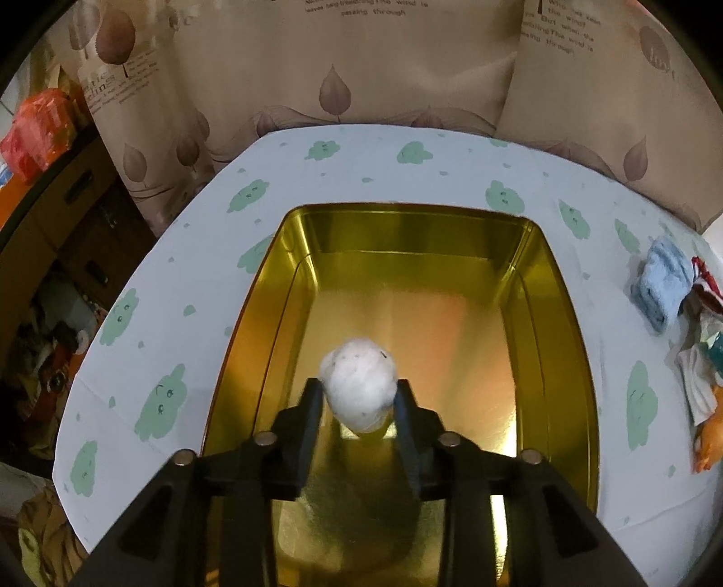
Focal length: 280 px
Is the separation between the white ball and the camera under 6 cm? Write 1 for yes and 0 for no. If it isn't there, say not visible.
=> 0
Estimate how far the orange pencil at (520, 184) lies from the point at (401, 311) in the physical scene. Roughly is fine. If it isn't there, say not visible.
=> not visible
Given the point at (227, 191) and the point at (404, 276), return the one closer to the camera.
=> The point at (404, 276).
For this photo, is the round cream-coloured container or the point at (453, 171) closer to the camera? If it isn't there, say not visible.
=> not visible
